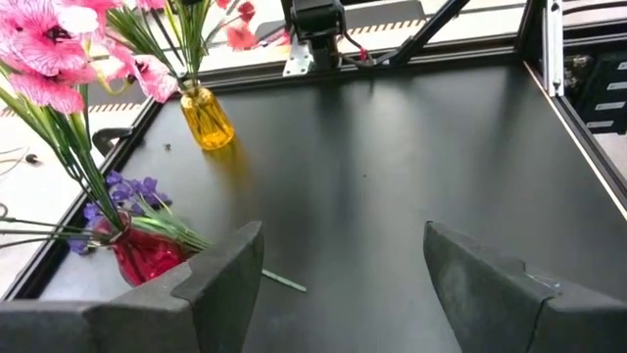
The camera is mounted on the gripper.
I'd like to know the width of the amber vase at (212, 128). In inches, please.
2.3 in
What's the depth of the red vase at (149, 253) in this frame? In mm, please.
360 mm
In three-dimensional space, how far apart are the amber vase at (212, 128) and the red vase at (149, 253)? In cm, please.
23.2 cm
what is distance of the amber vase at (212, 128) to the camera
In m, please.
0.520 m
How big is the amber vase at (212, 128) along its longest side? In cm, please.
11.4 cm
